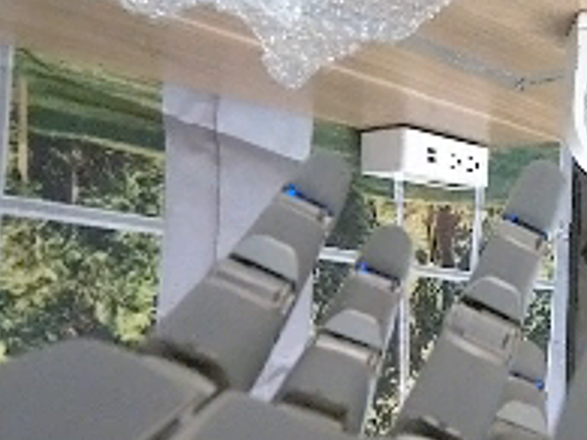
Does the spot at <356, 94> lie farther from the camera than the spot at <413, 10>? Yes
Camera-to-spot at <215, 339> range? Measure in centimetres. A rough figure will do. Around 12 cm
From the spot at <356, 94>, how far is the spot at <215, 339>? Measure in centimetres. A rough figure will do. Around 53 cm
Tell me which of the spot at <356, 113> and the spot at <4, 85> is more distant from the lens. The spot at <356, 113>
Estimate depth: the spot at <209, 323>. Measure in centimetres. A rough figure will do. Around 12 cm
From the camera, how far is the spot at <124, 320>? Measure in centimetres. A rough figure will do. Around 61 cm
I'm wondering how far the spot at <209, 323> is from the spot at <413, 10>. Measure in centimetres. A rough figure will do. Around 29 cm
Say how far the spot at <356, 113> is from the spot at <4, 85>. Measure in centimetres. A rough figure will do. Around 28 cm
